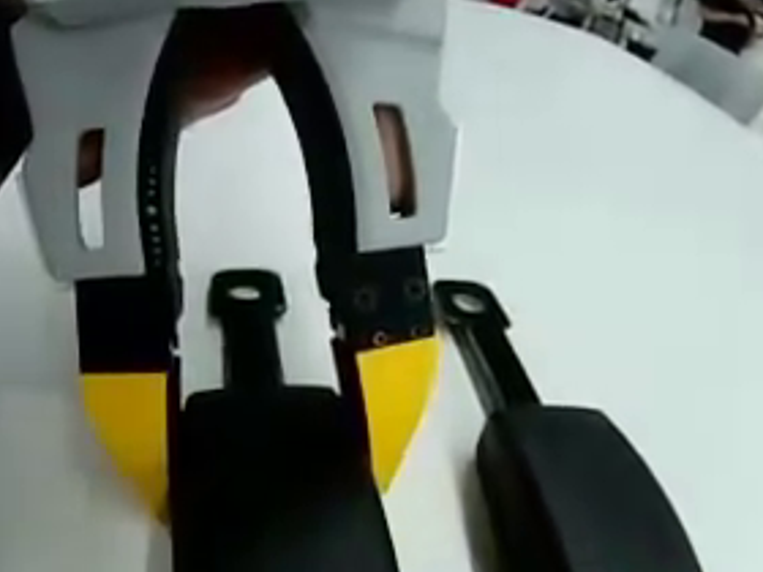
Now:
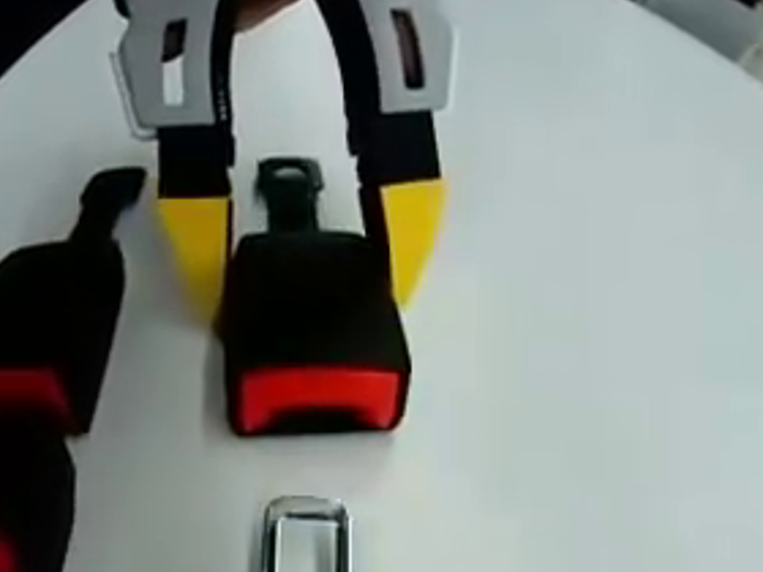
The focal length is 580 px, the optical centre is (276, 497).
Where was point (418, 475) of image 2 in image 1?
out of view
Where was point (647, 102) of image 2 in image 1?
[709, 192]
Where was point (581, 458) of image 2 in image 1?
out of view
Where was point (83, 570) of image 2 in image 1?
out of view
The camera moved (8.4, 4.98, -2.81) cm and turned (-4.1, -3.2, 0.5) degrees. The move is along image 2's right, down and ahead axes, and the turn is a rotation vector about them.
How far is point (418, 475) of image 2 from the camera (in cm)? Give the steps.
In image 1: out of view, so can't triangulate
Depth by eye ≈ 17.0 cm
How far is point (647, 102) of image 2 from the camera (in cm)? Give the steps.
In image 1: (709, 192)
Lens distortion: too large to triangulate
Depth by eye ≈ 36.1 cm
